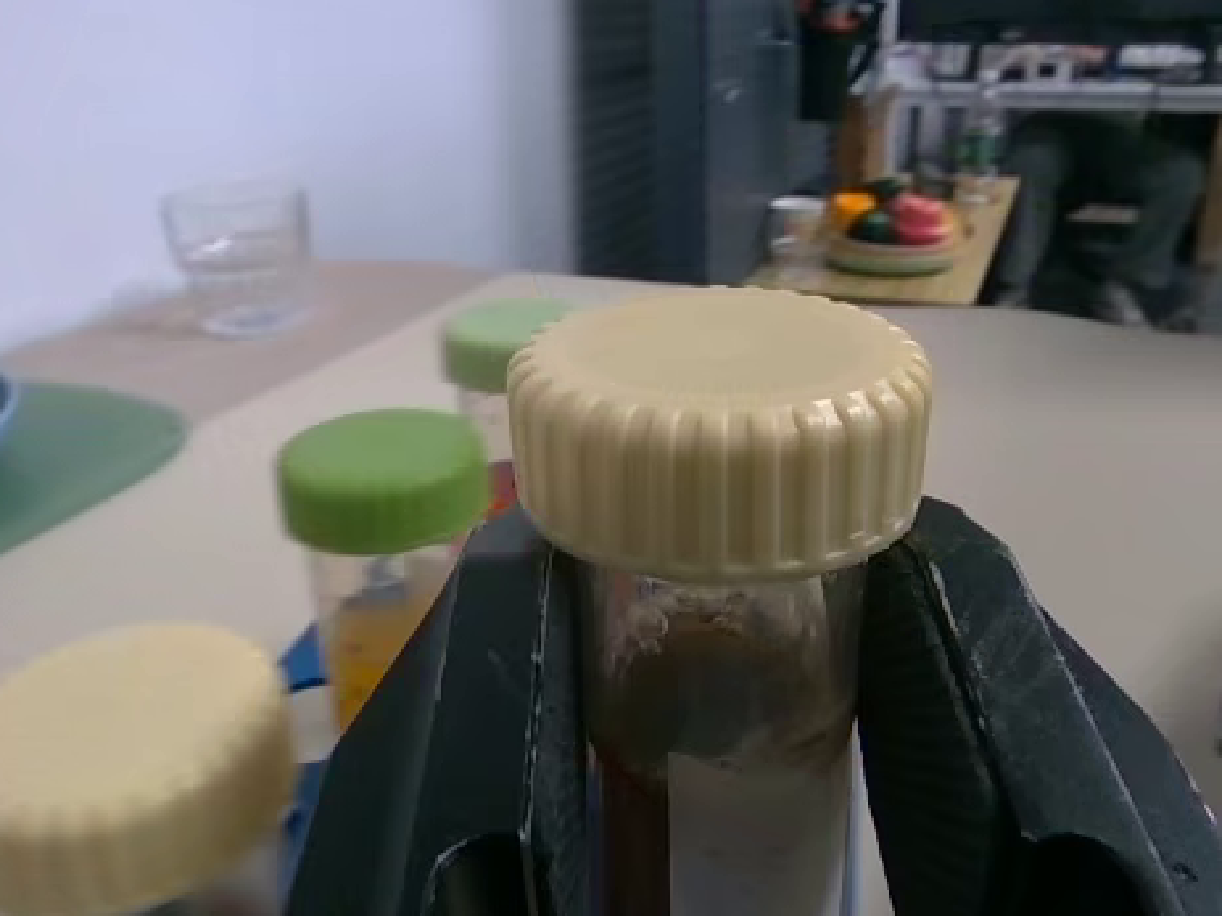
(1) need width of the cream cap seen at (711,436)
Round it.
Solution: My estimate is 3 cm.
